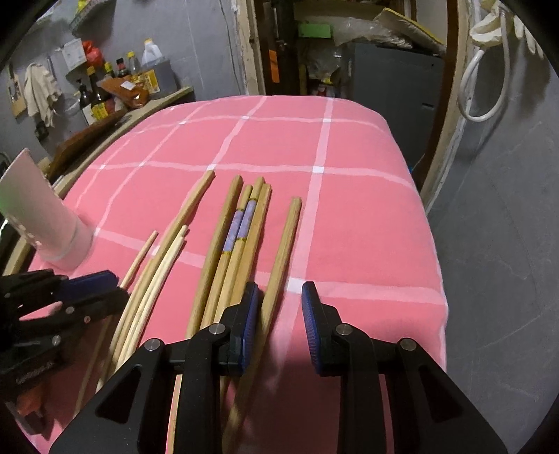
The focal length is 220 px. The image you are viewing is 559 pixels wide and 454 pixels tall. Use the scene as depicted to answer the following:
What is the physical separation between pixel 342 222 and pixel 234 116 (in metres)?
0.224

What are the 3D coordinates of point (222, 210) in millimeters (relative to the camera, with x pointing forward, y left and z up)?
(167, 44, 18)

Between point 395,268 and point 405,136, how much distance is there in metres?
1.103

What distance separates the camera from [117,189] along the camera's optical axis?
20.4 cm

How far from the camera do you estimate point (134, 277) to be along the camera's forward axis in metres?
0.135

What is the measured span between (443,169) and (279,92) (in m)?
1.000

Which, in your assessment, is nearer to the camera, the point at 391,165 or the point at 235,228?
the point at 235,228

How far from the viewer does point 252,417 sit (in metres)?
0.077

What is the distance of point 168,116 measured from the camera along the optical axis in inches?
12.77

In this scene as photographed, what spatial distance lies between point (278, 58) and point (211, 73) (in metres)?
0.655

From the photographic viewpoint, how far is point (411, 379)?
0.154 feet

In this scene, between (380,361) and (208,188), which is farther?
(208,188)

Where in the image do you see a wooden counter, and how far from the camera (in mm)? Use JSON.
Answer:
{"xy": [135, 121], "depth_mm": 436}

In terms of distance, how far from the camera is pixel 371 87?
29.62 inches

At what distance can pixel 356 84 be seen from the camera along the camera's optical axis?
762mm

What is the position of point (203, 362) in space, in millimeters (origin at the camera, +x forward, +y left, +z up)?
(60, 25, -44)

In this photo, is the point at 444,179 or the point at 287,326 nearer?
the point at 287,326

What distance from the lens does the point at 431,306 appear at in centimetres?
10.2
